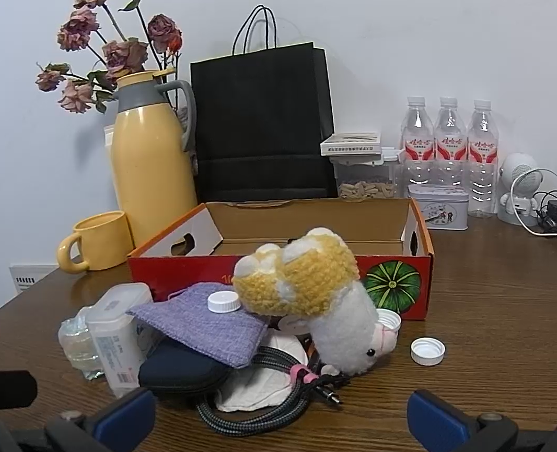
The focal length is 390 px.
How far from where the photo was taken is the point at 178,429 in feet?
0.84

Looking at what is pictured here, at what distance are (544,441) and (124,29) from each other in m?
1.04

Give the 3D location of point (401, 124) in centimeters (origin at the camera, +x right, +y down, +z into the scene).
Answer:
(23.6, -20.5, 71.7)

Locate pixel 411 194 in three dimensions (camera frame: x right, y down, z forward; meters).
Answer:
(0.223, -0.058, 0.632)

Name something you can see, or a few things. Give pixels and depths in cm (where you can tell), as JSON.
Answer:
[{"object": "clear plastic container", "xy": [115, 335]}, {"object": "braided cable", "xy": [260, 408]}, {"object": "purple cloth", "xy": [202, 325], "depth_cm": 30.2}, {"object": "dark blue pouch", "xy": [177, 367], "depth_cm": 25.7}, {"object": "open red cardboard box", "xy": [391, 280], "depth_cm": 35.7}, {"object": "loose white cap", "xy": [428, 353], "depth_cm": 30.1}]

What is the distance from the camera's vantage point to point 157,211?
64.4 centimetres

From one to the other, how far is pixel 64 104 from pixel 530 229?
909 mm

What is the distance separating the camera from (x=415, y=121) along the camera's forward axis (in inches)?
27.25

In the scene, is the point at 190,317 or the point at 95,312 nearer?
the point at 95,312

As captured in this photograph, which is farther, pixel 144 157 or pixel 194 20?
pixel 194 20

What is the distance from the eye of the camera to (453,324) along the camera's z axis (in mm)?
351

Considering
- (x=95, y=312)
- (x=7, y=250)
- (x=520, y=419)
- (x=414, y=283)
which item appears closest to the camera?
(x=520, y=419)

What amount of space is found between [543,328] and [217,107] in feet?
2.12

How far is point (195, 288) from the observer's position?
375 mm

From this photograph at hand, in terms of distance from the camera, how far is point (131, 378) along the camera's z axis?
278 mm

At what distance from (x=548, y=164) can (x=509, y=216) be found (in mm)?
156

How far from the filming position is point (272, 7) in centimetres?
72.4

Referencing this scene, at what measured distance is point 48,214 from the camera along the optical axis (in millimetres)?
1087
